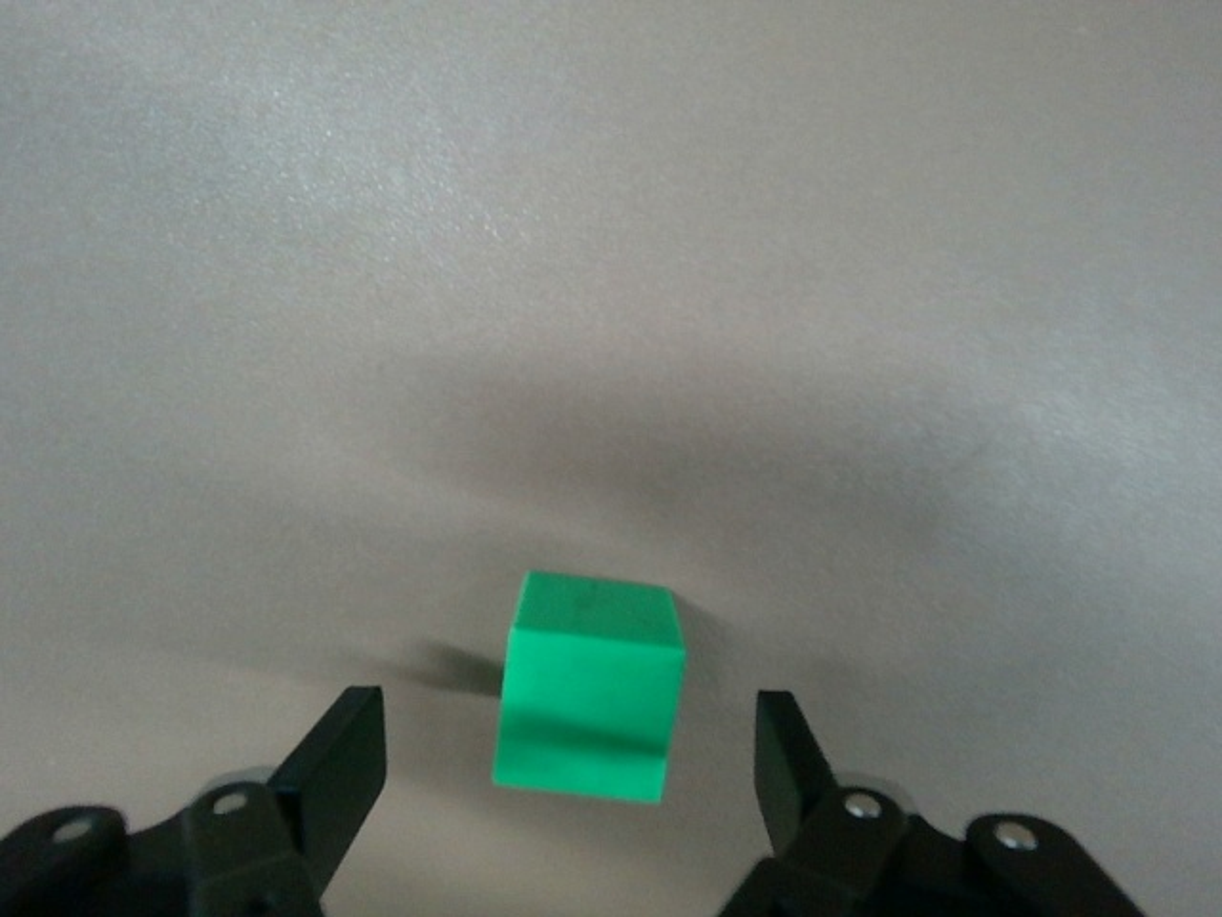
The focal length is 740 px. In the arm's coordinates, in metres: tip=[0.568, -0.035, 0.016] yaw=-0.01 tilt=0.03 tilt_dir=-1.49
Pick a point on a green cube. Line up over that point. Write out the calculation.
Green cube: pixel (589, 688)
Spot straight below the gripper: (570, 746)
Offset right in the picture ≈ 0.006 m
Offset up in the picture ≈ 0.024 m
Picture right, in the arm's axes = (cos(yaw), sin(yaw)) = (cos(-0.01), sin(-0.01)) = (1.000, -0.010)
Picture up, in the arm's axes = (-sin(yaw), cos(yaw)) = (0.010, 1.000)
Move = offset right * picture right + offset up * picture up = 0.006 * (1.000, -0.010) + 0.024 * (0.010, 1.000) = (0.006, 0.024) m
New position = tip + move = (0.568, -0.035) + (0.006, 0.024) = (0.574, -0.011) m
Distance to move = sqrt(0.006^2 + 0.024^2) = 0.025 m
Lined up before the move (within 0.02 m)? 0.025 >= 0.02, so no
